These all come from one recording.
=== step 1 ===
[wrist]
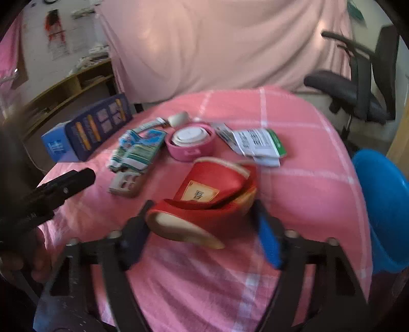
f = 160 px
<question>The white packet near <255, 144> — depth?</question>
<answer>Roughly 14.4 cm.</answer>
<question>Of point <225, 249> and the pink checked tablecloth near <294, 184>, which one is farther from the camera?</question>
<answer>The pink checked tablecloth near <294, 184>.</answer>
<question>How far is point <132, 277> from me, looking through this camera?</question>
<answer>Roughly 8.8 cm.</answer>
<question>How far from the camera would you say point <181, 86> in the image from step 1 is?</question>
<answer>Roughly 109.1 cm.</answer>
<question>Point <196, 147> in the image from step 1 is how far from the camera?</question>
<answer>Roughly 16.6 cm.</answer>
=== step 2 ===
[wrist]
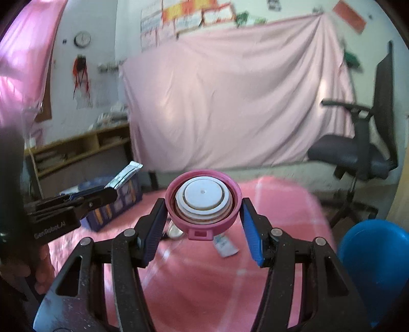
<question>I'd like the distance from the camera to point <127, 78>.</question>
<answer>Roughly 118.5 cm.</answer>
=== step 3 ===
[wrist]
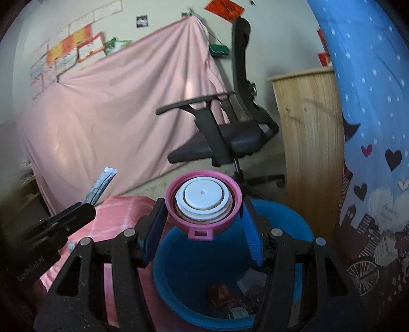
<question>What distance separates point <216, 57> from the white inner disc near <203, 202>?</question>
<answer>Roughly 127.2 cm.</answer>
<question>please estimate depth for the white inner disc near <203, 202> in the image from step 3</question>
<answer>Roughly 10.4 cm.</answer>
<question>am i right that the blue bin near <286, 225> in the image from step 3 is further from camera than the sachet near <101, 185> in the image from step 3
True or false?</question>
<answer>True.</answer>
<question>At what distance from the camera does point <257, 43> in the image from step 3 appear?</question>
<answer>Roughly 105.2 cm.</answer>
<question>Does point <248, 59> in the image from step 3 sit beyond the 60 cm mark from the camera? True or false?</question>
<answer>True.</answer>
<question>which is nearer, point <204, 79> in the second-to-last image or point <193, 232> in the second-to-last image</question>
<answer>Point <193, 232> in the second-to-last image.</answer>
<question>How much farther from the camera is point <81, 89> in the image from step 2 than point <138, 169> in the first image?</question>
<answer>79.8 cm.</answer>
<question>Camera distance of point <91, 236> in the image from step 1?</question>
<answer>Roughly 11.5 cm.</answer>
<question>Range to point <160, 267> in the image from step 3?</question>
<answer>Roughly 20.9 cm.</answer>
